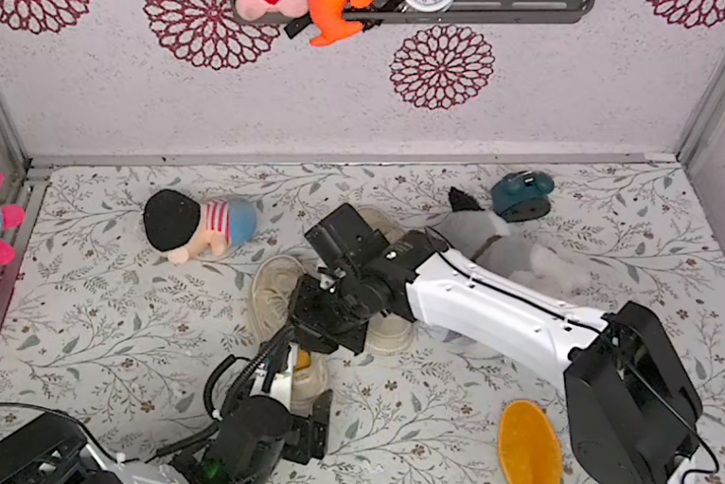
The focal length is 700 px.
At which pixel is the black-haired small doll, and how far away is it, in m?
(182, 227), 1.060 m
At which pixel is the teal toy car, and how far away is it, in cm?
(516, 196), 110.4 cm
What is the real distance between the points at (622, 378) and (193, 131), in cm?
89.0
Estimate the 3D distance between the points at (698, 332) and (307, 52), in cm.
72.1
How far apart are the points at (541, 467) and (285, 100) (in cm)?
69.4
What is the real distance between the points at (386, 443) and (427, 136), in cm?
57.3
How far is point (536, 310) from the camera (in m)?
0.58
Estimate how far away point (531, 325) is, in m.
0.57
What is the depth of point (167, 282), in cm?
107.6
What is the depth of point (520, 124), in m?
1.24
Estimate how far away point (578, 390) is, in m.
0.53
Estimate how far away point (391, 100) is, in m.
1.20
